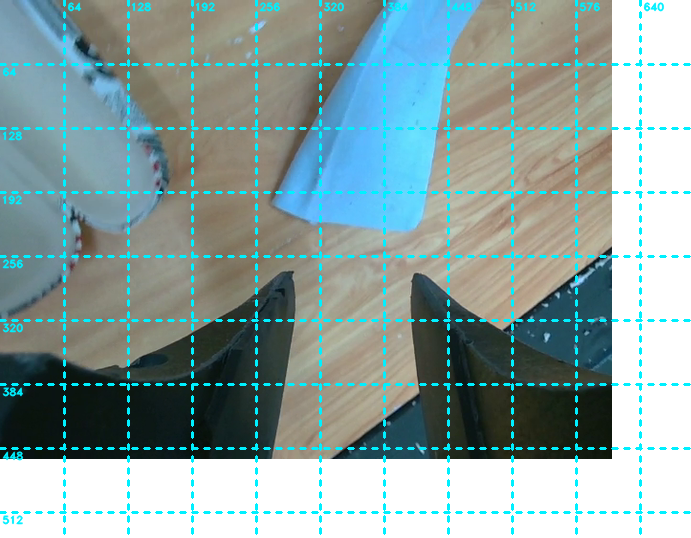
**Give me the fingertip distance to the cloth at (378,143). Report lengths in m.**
around 0.090 meters

